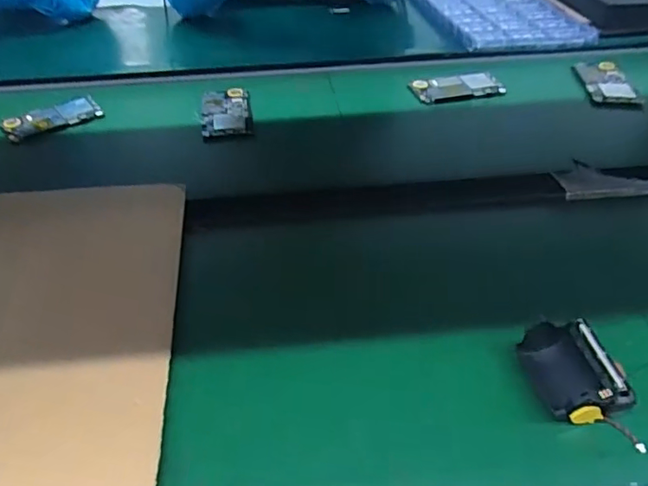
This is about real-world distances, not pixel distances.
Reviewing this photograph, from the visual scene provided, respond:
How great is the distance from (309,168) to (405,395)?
37.0 cm

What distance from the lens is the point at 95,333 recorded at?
456 millimetres

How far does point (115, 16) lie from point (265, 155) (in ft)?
1.764

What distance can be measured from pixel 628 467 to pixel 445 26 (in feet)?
2.425

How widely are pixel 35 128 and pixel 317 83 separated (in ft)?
1.277

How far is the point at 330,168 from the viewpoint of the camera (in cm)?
71.9

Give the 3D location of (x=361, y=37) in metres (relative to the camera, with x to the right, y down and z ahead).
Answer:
(0.069, -0.387, 1.017)

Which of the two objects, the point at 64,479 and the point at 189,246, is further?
the point at 189,246

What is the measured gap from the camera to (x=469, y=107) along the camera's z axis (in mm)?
763

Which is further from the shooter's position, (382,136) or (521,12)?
(521,12)

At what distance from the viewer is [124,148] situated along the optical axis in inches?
25.78

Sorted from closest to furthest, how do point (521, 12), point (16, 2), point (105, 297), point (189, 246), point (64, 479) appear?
1. point (64, 479)
2. point (105, 297)
3. point (189, 246)
4. point (16, 2)
5. point (521, 12)

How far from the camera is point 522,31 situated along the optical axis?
88.1 cm

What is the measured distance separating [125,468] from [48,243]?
0.683ft

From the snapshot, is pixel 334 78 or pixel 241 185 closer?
pixel 241 185

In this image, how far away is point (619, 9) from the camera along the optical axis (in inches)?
35.80

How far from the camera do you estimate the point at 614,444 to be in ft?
1.293

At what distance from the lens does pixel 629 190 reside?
1.993ft

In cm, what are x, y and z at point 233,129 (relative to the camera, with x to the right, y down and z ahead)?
(-11.6, -14.5, 67.4)

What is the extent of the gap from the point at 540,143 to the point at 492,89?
10.2 centimetres

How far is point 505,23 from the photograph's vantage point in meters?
0.912

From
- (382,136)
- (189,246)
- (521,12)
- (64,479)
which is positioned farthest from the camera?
(521,12)

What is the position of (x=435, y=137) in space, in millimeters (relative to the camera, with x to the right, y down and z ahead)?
(155, -147, 765)
